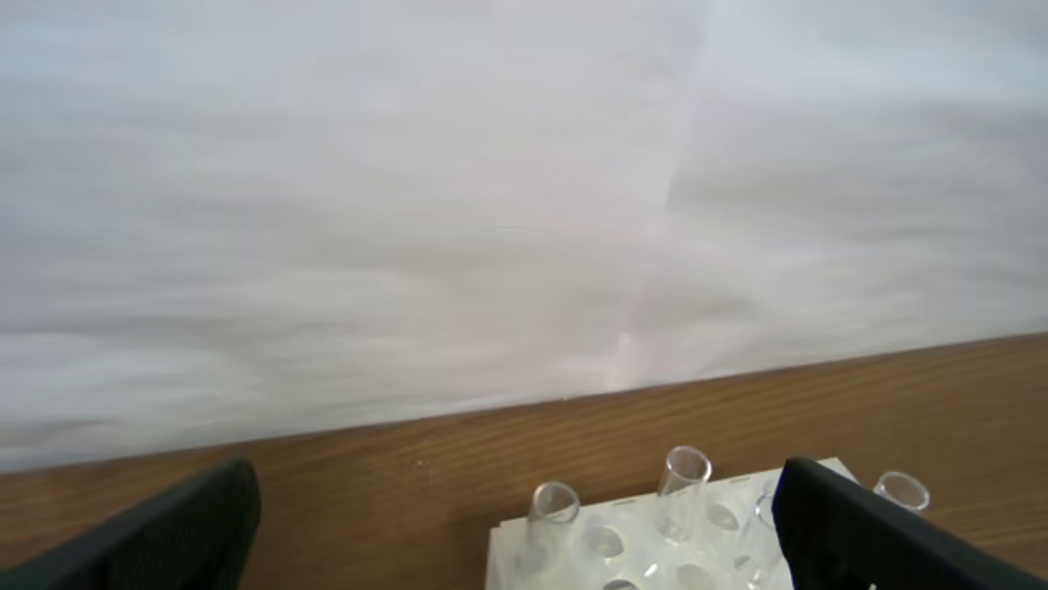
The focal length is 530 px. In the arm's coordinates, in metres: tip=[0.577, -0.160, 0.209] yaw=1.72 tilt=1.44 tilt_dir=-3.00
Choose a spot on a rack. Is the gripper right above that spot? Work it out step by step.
Rack: at (631, 549)
Going straight down, the gripper lands: below the image
Gap right in the image ≈ 0.051 m
Gap up in the image ≈ 0.060 m
Image right, in the arm's axes = (cos(yaw), sin(yaw)) = (cos(1.72), sin(1.72)) = (-0.149, 0.989)
Image up, in the arm's axes = (-sin(yaw), cos(yaw)) = (-0.989, -0.149)
Move = gap right · image right + gap up · image up = 0.051 · (-0.149, 0.989) + 0.060 · (-0.989, -0.149) = (-0.067, 0.041) m
Target = tip + move = (0.577, -0.160) + (-0.067, 0.041) = (0.510, -0.119) m
Distance to move = √((-0.067)² + 0.041²) = 0.079 m
Lined up (within 0.02 m)? 0.079 ≥ 0.02, so no
